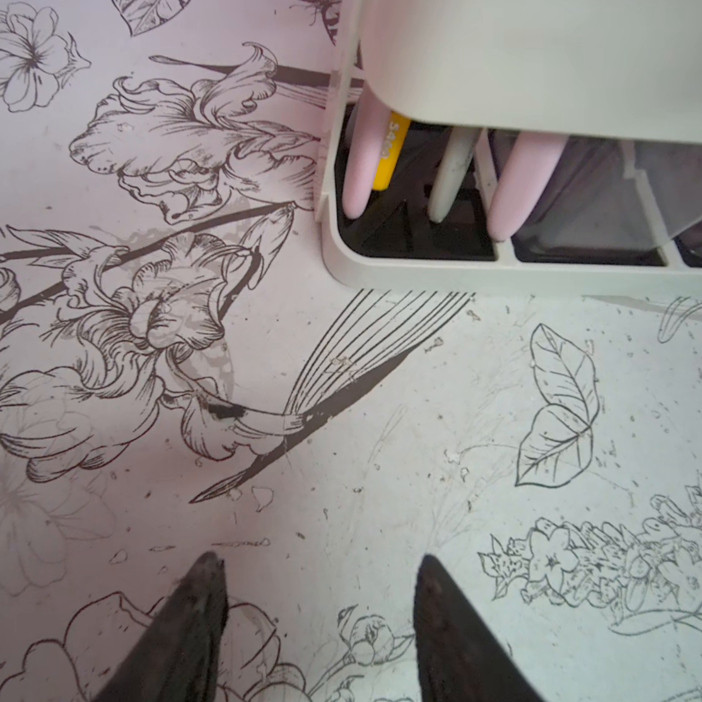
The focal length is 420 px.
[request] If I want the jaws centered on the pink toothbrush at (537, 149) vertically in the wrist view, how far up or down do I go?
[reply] 77 mm up
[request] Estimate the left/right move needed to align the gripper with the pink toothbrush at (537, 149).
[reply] 68 mm right
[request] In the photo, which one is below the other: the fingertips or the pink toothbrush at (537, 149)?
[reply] the fingertips
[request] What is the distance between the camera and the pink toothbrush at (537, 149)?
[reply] about 134 mm
